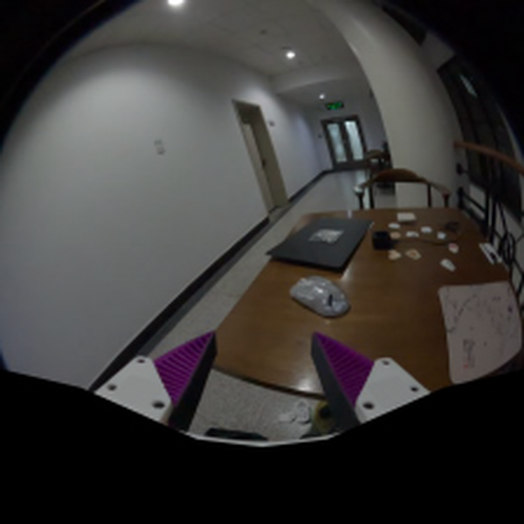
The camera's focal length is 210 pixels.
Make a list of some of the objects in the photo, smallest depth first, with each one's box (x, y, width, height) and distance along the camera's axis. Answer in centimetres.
1. small black box: [372, 232, 21, 18]; 45.5 cm
2. black laptop: [267, 218, 105, 53]; 56.3 cm
3. wooden chair: [356, 168, 95, 40]; 108.9 cm

